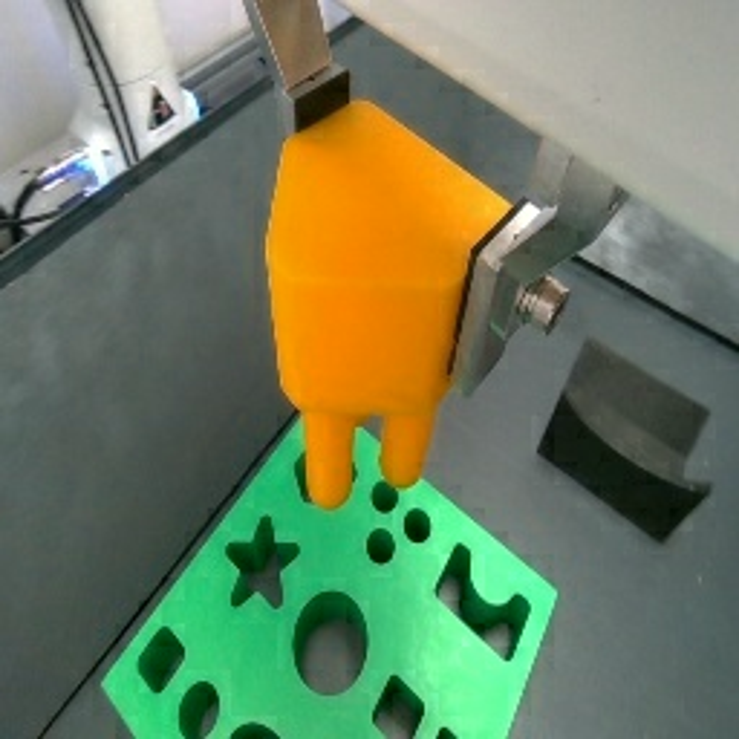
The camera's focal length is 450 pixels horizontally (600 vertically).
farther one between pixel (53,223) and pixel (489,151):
pixel (489,151)
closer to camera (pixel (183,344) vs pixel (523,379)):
pixel (183,344)
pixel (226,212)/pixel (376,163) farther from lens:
pixel (226,212)
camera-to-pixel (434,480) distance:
16.9 inches
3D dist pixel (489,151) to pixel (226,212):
14.7 inches
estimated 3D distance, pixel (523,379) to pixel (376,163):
15.4 inches
